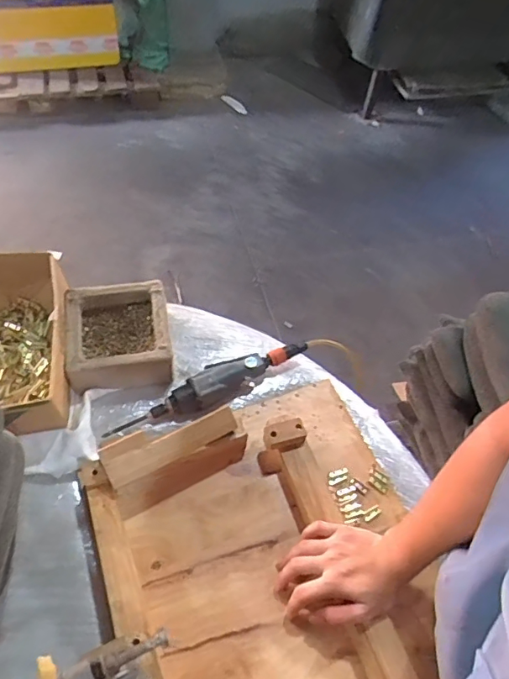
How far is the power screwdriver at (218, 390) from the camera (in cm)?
82.4
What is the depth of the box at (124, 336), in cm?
83.9
